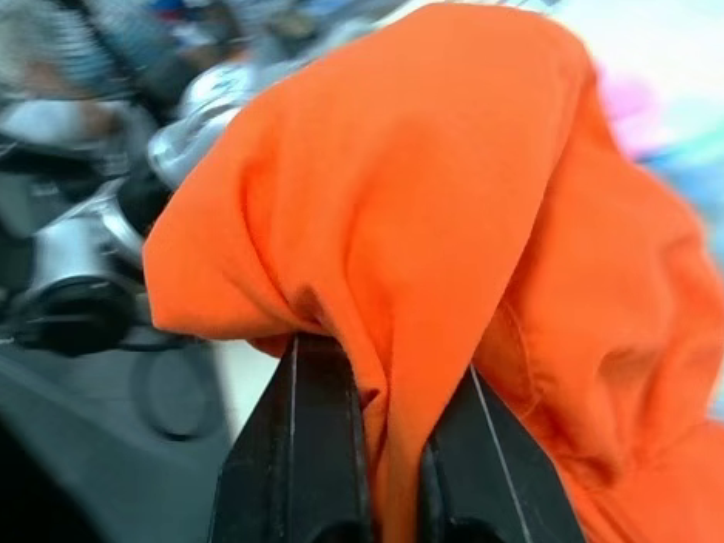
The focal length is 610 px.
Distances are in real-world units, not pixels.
Input: how far apart the spot at pixel 468,333 and the spot at pixel 43,284
Output: 31.0 centimeters.
Input: Which is the more distant of the spot at pixel 468,333 and the spot at pixel 366,71?
Output: The spot at pixel 366,71.
Input: Estimate how far from the lens the spot at pixel 511,161 is.
Output: 7.8 centimeters.
Input: Is the spot at pixel 43,284 set back farther from the camera than the spot at pixel 588,449? Answer yes or no.
Output: Yes.
Input: Please report the distance between the lens and the spot at pixel 320,279.
Output: 7.4 centimeters.
Input: What distance is there between the spot at pixel 320,279 and the spot at pixel 366,71?
Output: 3.6 centimeters.
